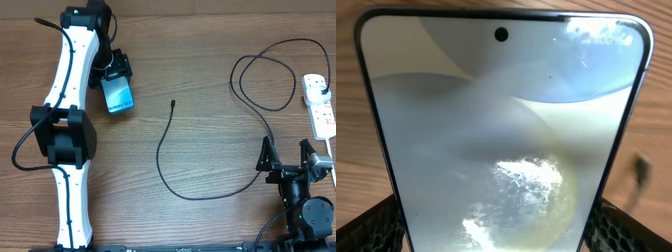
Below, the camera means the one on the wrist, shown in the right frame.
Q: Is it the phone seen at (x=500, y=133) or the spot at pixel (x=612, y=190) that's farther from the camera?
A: spot at pixel (x=612, y=190)
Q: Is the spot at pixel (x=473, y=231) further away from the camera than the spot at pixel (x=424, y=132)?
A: Yes
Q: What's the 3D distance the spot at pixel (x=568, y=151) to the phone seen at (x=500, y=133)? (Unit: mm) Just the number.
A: 22
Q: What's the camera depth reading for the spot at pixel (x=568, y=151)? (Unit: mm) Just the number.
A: 71
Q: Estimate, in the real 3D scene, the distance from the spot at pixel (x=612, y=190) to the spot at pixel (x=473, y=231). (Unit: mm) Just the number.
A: 199
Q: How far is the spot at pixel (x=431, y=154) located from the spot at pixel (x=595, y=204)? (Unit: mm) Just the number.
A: 60
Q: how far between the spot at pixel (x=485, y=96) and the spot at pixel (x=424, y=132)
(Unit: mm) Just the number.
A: 22
